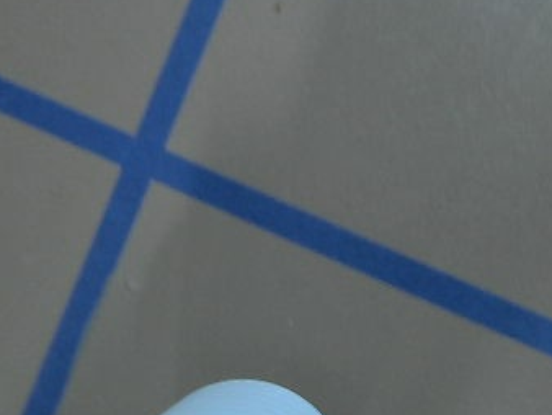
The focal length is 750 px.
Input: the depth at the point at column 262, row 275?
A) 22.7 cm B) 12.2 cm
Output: A)
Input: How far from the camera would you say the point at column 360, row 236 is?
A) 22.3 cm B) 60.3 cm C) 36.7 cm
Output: A)
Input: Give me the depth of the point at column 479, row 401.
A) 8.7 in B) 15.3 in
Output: A)
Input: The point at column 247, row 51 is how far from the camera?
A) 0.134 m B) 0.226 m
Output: B)
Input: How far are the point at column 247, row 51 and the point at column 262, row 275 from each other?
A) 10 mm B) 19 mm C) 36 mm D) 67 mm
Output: D)
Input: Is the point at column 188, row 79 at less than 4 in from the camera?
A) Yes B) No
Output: B)
